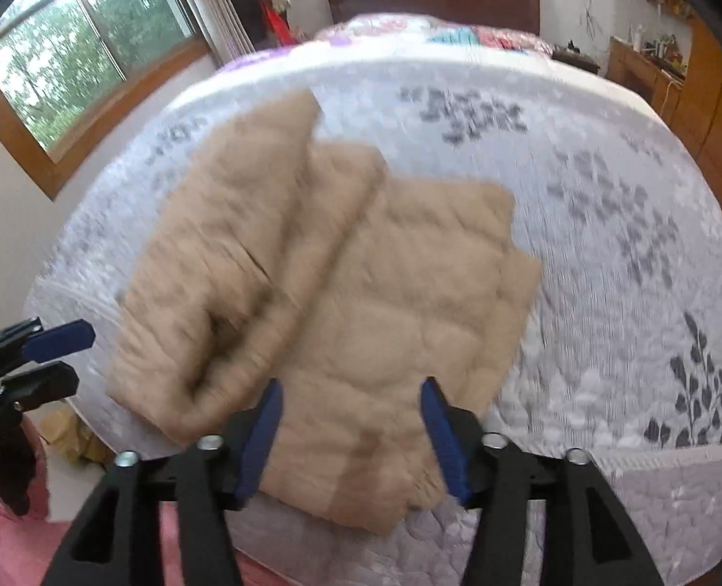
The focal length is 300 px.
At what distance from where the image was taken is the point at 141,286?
160 mm

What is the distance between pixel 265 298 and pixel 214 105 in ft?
2.175

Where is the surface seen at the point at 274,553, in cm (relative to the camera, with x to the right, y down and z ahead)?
(-6.2, 18.9, 14.9)

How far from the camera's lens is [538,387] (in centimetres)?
18.0

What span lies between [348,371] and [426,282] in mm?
72

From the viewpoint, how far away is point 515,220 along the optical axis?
0.246 m

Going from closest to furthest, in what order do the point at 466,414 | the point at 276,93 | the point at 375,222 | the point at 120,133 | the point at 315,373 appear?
the point at 466,414 → the point at 315,373 → the point at 375,222 → the point at 276,93 → the point at 120,133

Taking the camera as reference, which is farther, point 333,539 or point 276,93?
point 276,93

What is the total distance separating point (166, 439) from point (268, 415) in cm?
19.5

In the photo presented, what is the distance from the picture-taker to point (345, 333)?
0.179 meters

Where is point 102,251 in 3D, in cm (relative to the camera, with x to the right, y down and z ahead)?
(-43.9, -7.7, 36.8)

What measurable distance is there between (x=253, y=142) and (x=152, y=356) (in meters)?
0.153

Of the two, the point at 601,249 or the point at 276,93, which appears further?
the point at 276,93

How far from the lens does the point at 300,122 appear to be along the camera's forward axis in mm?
189

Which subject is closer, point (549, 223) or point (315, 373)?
point (315, 373)

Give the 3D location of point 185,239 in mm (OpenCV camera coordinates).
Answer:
(-109, -34, 163)

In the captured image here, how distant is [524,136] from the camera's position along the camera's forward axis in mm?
306

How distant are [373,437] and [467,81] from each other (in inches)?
21.17

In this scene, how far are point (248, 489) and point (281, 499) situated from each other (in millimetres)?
109

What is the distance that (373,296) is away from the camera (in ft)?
0.607

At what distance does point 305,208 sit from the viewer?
0.197 metres

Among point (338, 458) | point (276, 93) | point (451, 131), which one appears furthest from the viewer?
point (276, 93)

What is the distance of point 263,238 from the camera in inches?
6.71
